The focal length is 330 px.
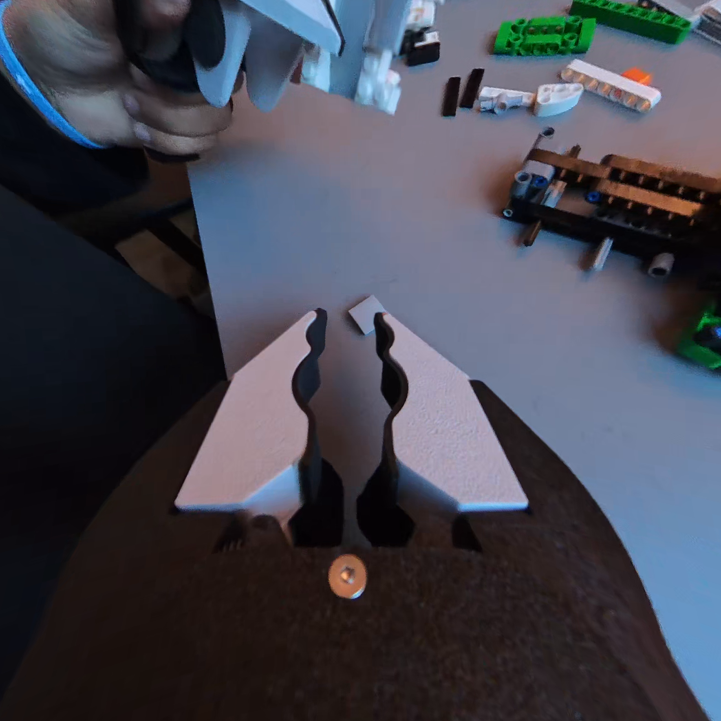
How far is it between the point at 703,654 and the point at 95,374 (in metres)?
0.284

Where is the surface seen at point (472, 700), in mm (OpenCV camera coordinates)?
(13, 40, 40)

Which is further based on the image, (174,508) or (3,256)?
(3,256)

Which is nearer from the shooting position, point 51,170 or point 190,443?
point 190,443

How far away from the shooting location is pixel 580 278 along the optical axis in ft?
0.534

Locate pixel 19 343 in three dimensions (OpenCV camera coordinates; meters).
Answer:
(-0.169, -0.009, 0.158)

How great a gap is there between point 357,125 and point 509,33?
0.114 m

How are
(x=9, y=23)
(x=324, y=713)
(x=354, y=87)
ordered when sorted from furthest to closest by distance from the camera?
1. (x=9, y=23)
2. (x=354, y=87)
3. (x=324, y=713)

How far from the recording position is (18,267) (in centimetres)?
16.9

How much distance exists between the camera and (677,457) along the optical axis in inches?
5.30

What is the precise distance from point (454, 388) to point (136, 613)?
7.9 cm

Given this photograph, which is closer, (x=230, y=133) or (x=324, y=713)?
(x=324, y=713)

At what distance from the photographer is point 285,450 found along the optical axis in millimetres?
75

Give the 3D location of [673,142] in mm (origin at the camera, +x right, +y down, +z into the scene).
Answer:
(167, -117, 175)

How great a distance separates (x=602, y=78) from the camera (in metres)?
0.186

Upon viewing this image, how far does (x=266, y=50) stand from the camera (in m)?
0.154

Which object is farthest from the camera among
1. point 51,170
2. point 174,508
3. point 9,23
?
point 51,170

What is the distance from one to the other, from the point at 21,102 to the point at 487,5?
315 mm

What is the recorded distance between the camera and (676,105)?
18.1 centimetres

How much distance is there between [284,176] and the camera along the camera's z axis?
21.9 cm

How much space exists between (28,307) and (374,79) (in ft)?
0.663

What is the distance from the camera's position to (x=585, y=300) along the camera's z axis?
15.9 centimetres

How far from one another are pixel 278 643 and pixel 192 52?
0.207 meters
